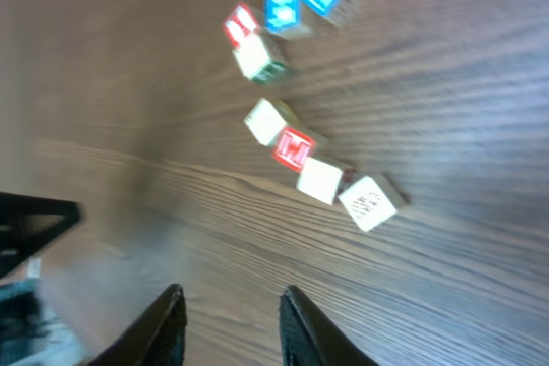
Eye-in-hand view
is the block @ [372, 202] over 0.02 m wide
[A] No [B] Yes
B
